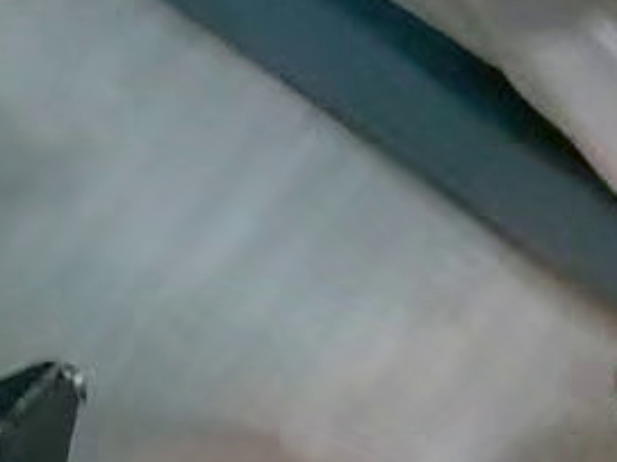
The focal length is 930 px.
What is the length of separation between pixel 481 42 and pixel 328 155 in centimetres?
30.2

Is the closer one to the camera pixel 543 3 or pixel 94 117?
pixel 543 3

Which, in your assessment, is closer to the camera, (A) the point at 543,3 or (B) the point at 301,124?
(A) the point at 543,3

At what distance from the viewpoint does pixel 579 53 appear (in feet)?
1.159

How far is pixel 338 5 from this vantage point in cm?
47.4

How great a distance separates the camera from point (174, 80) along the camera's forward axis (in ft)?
2.295

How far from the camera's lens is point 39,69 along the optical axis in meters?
0.698

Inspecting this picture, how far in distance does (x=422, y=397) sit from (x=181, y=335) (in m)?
0.177

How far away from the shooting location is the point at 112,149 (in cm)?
68.6

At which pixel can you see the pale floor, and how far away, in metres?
[121, 299], 0.662 metres

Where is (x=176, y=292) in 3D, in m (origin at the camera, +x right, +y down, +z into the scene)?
(-0.095, 0.045, 0.664)

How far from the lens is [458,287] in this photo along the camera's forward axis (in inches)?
26.59

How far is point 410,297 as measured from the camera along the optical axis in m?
0.672

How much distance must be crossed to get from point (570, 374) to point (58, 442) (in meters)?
0.607

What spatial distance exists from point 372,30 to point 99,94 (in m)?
0.293

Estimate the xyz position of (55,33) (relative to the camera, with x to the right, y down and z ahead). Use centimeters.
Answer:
(-19.3, -15.0, 70.4)

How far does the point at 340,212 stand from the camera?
684 millimetres

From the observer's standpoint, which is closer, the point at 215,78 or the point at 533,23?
the point at 533,23
